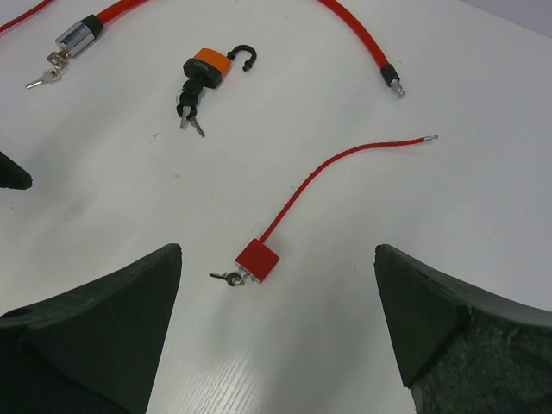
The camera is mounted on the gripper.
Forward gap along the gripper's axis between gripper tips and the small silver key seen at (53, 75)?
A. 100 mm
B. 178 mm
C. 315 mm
C
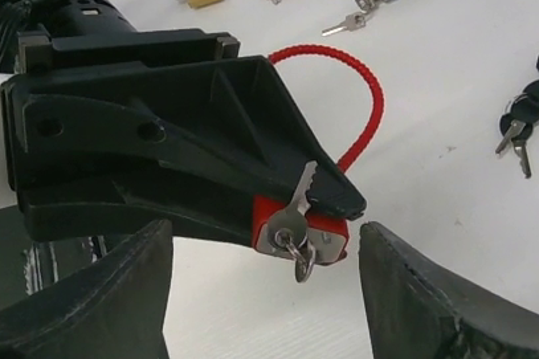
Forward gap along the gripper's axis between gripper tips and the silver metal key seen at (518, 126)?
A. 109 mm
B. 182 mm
B
